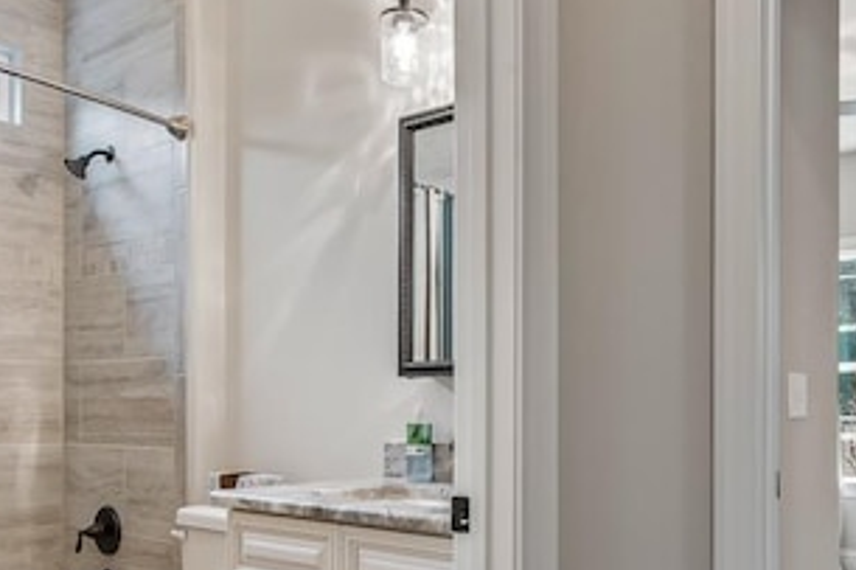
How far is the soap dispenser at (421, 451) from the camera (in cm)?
230.6
